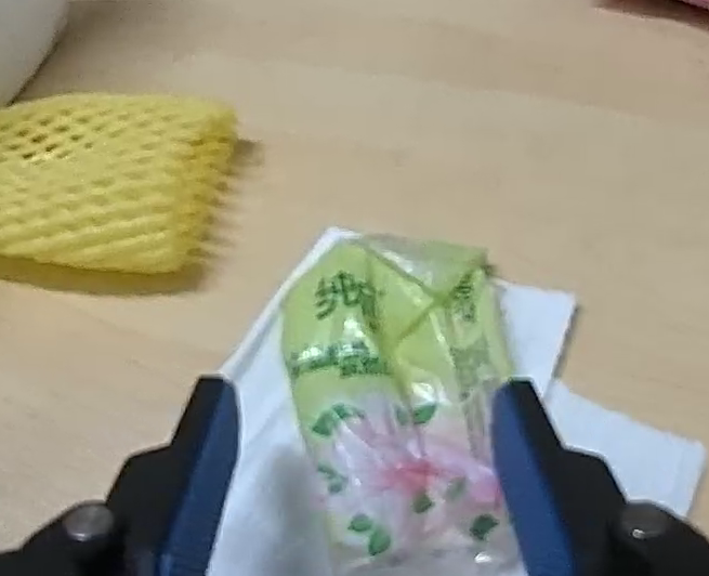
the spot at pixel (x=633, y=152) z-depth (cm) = 20.2
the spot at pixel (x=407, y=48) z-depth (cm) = 24.6
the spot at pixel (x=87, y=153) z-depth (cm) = 19.0
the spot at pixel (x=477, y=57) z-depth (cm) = 23.8
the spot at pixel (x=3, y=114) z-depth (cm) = 21.4
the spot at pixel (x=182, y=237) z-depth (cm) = 18.1
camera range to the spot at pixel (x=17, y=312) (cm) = 18.8
